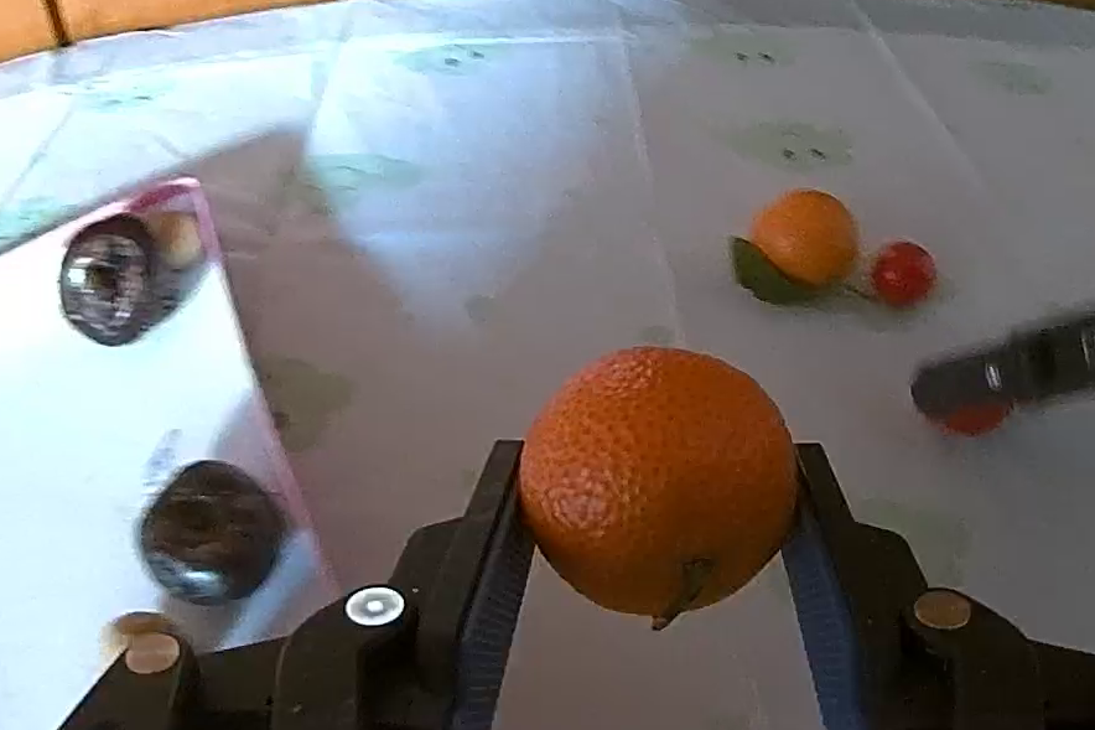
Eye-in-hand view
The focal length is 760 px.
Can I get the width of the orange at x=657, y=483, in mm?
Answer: Around 37 mm
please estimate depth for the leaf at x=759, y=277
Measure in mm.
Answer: Around 282 mm
